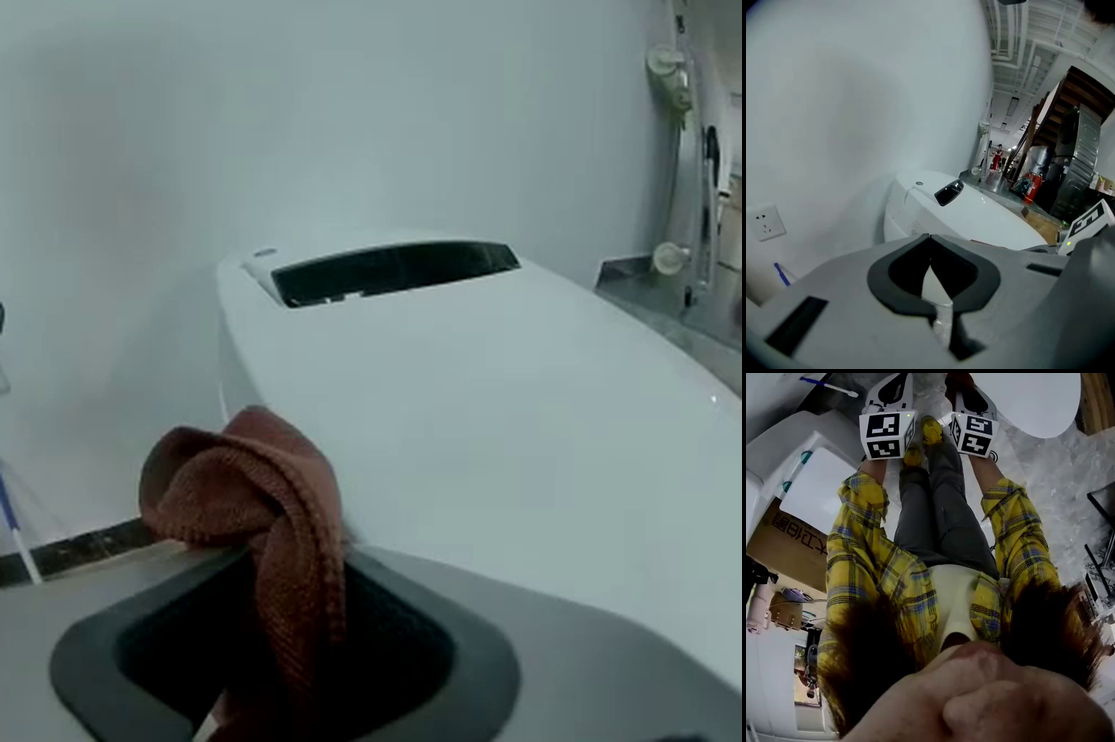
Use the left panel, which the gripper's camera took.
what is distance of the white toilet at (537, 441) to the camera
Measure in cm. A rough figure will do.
16 centimetres.
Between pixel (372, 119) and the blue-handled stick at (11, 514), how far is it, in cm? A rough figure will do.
79 centimetres.
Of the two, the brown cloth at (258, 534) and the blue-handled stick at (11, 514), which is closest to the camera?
The brown cloth.
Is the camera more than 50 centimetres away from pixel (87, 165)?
No.
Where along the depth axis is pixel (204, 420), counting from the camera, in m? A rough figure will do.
0.47 metres.
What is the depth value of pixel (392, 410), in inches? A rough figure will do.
6 inches.
